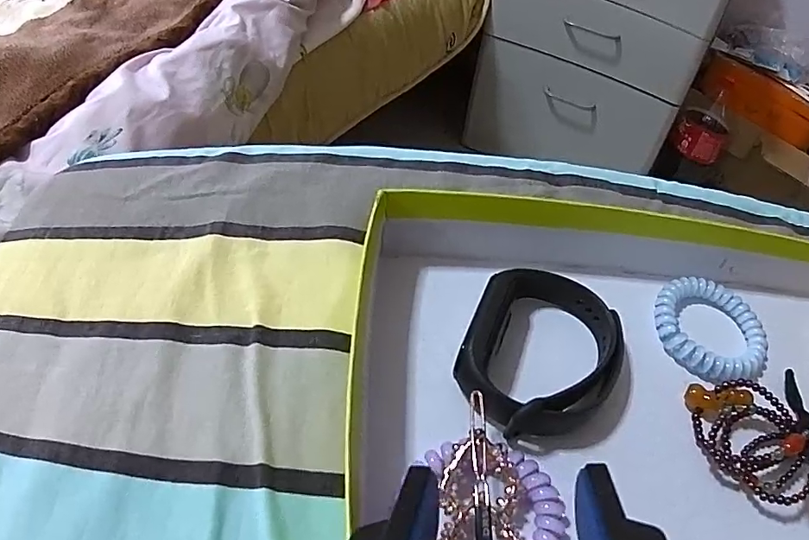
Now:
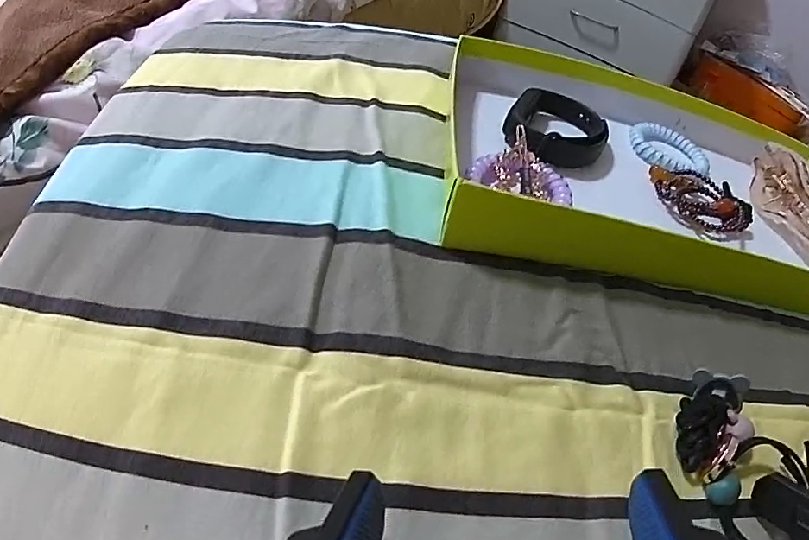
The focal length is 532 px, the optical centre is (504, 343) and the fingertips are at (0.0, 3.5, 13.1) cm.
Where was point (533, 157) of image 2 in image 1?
[500, 445]
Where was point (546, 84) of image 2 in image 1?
[522, 247]
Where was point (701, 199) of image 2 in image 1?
[759, 442]
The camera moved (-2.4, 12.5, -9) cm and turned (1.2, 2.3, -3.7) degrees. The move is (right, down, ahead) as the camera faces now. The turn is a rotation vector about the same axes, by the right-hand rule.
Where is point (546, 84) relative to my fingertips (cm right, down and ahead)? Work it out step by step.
Same point in image 1: (522, 247)
Lens distortion: too large to triangulate
Depth by eye ≈ 30.2 cm
Right of the camera ≈ 2.6 cm
Down from the camera ≈ -16.1 cm
Offset = (right, down, depth) - fingertips = (2.6, -16.1, 30.2) - (0.0, 3.5, 13.1) = (2.6, -19.6, 17.1) cm
Between the fingers? no
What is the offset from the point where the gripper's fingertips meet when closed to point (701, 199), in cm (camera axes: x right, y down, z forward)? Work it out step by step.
Same point in image 1: (759, 442)
Lens distortion: large, but it has little effect on this depth
With the camera's turn undone = (759, 442) rotated by (-1.2, -2.3, 3.7) degrees = (727, 467)
Parallax in y = 467 - 199 = 268 px
Pixels from centre = 467 - 343 = 124 px
Depth = (focal length · move down - pixels from centre · move ahead) / parallax = (532 · 12.5 - 124 · (-9)) / 268 = (6650 - (-1116)) / 268 = 7766 / 268 = 29.0 cm
Right of the camera ≈ 11.6 cm
Down from the camera ≈ -8.5 cm
Offset = (right, down, depth) - fingertips = (11.6, -8.5, 29.0) - (0.0, 3.5, 13.1) = (11.6, -12.0, 15.9) cm
Between the fingers? no
